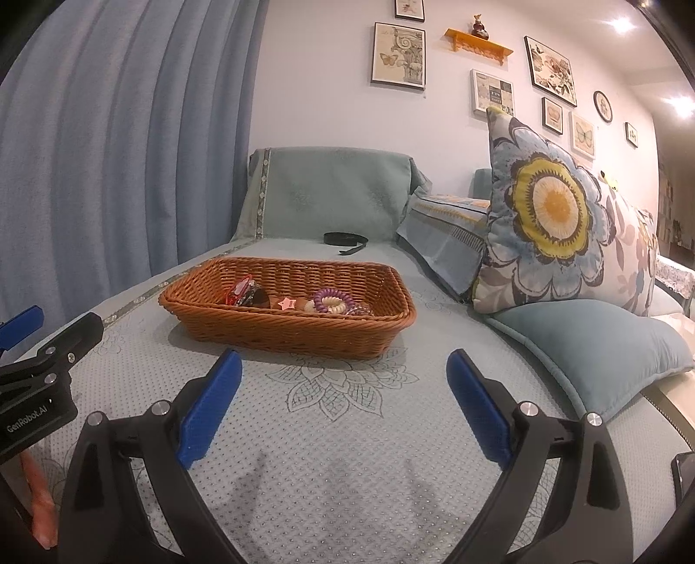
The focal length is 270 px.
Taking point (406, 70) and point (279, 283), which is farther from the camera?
point (406, 70)

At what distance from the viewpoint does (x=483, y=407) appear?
0.241 ft

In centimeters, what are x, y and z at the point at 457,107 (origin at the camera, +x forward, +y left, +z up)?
(118.5, -63.3, 98.6)

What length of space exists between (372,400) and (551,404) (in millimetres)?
219

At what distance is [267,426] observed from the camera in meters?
0.18

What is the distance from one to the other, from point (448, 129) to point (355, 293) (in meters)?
1.31

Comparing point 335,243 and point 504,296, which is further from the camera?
point 335,243

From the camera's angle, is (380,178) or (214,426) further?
(380,178)

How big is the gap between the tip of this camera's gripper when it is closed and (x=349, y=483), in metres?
0.10

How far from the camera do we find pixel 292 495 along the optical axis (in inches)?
4.99

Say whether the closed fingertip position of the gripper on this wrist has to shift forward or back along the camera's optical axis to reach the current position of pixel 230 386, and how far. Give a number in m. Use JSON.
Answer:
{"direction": "back", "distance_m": 0.033}

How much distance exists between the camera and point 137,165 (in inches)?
20.25

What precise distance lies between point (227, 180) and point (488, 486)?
135.2 cm

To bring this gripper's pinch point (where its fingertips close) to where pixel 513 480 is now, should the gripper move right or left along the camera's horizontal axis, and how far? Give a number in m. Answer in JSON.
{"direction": "right", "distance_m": 0.037}

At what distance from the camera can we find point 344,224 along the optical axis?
46.32 inches

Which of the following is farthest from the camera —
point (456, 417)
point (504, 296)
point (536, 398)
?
point (504, 296)

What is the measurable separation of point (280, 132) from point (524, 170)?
127.1 cm

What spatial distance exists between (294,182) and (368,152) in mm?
376

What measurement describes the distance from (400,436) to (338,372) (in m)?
0.10

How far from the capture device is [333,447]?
170mm

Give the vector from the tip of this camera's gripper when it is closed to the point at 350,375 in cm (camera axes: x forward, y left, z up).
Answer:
(12.8, -0.3, -5.8)

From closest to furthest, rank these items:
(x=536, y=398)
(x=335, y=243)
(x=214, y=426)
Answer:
(x=214, y=426) → (x=536, y=398) → (x=335, y=243)

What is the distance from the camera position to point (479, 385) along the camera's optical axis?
8.1cm

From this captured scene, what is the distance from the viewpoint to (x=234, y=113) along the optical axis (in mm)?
1035

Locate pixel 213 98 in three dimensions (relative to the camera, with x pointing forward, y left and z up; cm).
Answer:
(84.6, 56.7, 78.9)

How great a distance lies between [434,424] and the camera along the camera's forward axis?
0.646 feet

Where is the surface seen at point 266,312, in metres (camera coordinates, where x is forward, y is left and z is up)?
(0.247, 0.076, -0.029)
